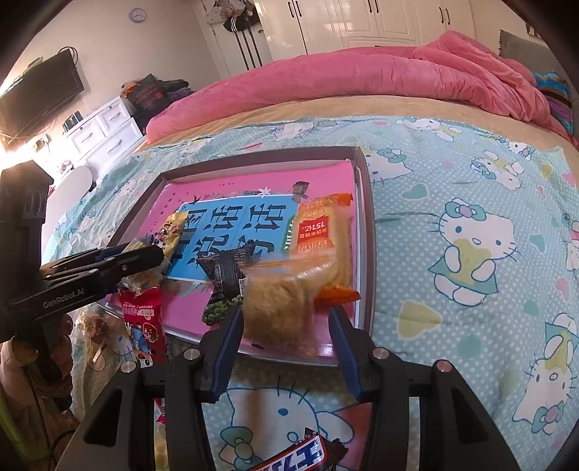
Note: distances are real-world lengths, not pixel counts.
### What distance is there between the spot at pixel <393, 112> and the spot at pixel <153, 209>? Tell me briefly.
About 46 cm, straight-line.

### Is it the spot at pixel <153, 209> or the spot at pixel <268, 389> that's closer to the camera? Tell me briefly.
Closer: the spot at pixel <268, 389>

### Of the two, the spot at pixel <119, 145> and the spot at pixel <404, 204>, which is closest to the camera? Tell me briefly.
The spot at pixel <404, 204>.

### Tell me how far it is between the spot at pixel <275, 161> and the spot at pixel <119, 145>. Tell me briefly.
roughly 151 cm

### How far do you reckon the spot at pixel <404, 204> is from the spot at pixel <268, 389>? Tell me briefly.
Looks like 20 cm.

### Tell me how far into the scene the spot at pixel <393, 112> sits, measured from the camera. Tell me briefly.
Close to 33 cm.

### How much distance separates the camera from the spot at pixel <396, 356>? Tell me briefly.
Approximately 7 cm.

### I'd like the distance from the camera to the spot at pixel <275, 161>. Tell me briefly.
Estimated at 26 cm.

